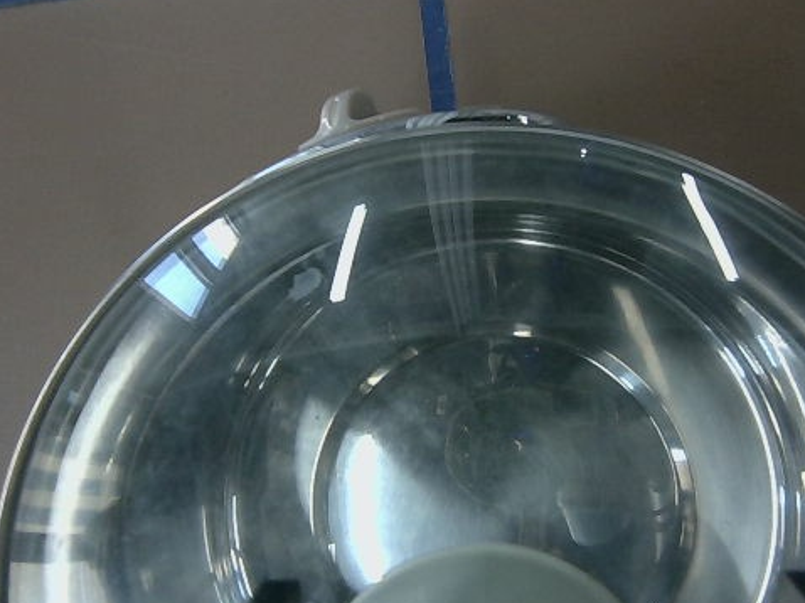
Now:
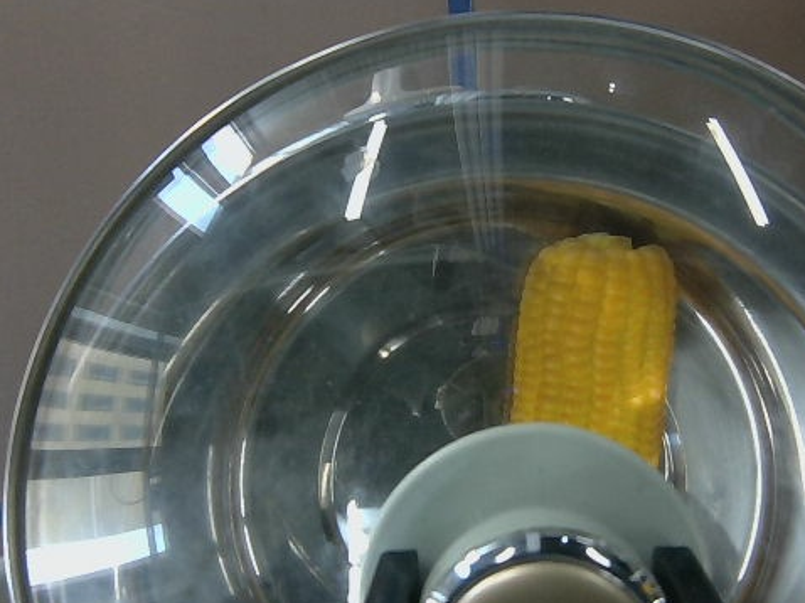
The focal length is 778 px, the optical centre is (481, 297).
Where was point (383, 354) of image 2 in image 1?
[371, 383]
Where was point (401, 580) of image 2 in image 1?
moved
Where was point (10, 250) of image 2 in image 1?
[6, 301]
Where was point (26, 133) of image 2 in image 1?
[11, 184]
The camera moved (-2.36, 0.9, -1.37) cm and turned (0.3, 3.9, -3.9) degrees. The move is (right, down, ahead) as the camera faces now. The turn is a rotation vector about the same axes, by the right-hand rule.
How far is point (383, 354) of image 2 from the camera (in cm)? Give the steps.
In image 1: (371, 383)
Lens distortion: small
Without the rotation = (371, 383) rotated by (-0.3, -3.9, 3.9) degrees = (310, 379)
Disparity in x = 310 - 383 = -73 px
Pixels from centre = 310 - 481 = -171 px
Depth = (focal length · move right - pixels from centre · move ahead) / disparity = (778 · (-2.36) - (-171) · (-1.37)) / (-73) = (-1836.08 - 234.27) / (-73) = -2070.35 / (-73) = 28.4 cm
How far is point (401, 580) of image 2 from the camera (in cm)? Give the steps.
In image 1: it moved, so can't triangulate
Depth by eye ≈ 14.1 cm
